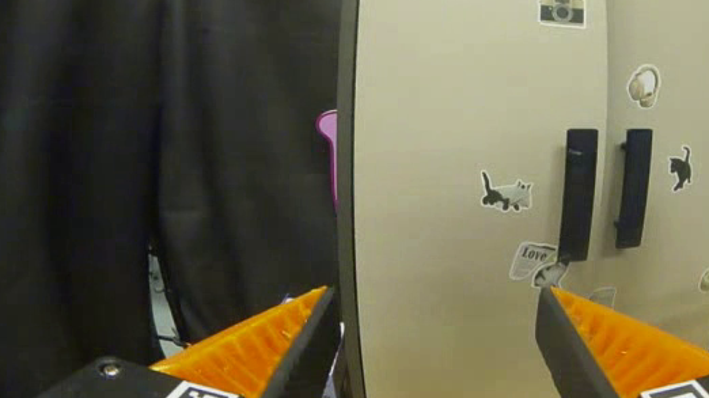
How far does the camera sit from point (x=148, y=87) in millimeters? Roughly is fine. ~694 millimeters
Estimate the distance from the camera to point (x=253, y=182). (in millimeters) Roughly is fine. ~829 millimeters
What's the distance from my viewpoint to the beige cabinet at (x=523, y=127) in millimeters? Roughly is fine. ~385 millimeters
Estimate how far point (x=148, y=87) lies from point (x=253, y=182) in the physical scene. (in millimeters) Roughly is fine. ~282 millimeters
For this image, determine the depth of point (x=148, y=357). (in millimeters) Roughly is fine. ~717 millimeters
